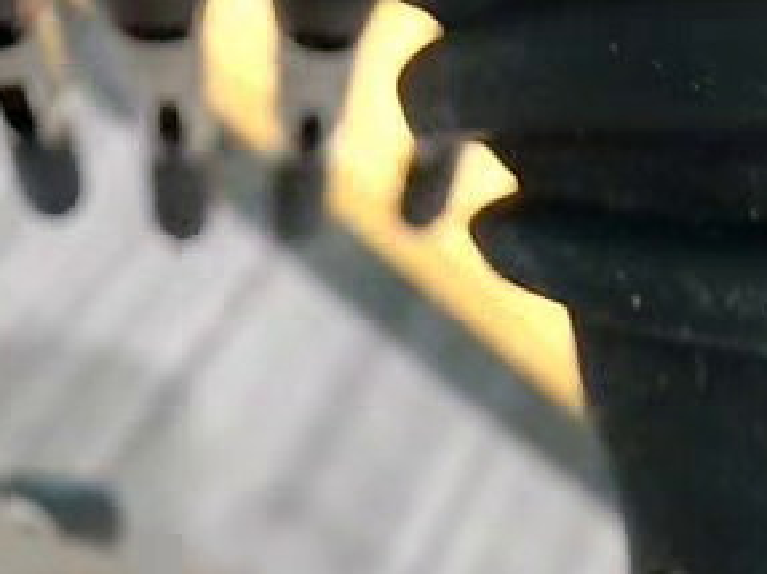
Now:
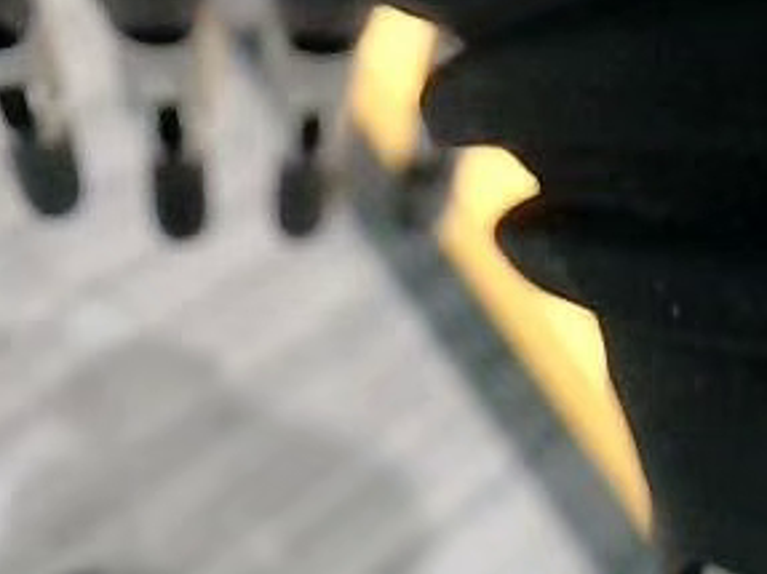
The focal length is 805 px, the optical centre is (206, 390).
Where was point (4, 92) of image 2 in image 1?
on the gripper
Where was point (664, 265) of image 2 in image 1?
on the gripper
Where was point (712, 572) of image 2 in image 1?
on the gripper
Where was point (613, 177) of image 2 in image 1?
on the gripper
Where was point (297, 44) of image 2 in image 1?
on the gripper
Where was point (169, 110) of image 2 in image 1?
on the gripper
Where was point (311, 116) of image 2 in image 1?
on the gripper
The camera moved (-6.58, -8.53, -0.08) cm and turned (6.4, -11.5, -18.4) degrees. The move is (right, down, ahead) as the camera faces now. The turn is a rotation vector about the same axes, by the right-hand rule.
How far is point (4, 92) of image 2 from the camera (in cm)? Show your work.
In image 1: it moves with the camera, so can't triangulate
Depth by eye: about 13.2 cm
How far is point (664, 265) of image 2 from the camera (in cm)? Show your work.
In image 1: it moves with the camera, so can't triangulate
Depth by eye: about 7.7 cm
